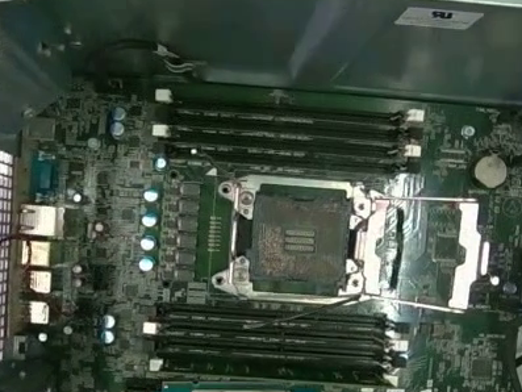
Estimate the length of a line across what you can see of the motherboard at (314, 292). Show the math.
Actual span ≈ 30.6 cm
Opposite edges: (22, 283), (518, 299)
Span in pixels = √((518 − 22)² + (299 − 283)²) = 496 px
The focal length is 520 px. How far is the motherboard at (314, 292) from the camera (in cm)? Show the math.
Distance from the camera = focal length × actual span / span in pixels = 520 × 30.6 / 496 = 32.1 cm
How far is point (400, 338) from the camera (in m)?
0.311
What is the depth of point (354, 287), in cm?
31.9
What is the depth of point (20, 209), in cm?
29.0
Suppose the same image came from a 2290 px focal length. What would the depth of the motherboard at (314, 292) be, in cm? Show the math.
Distance from the camera = focal length × actual span / span in pixels = 2290 × 30.6 / 496 = 141.3 cm
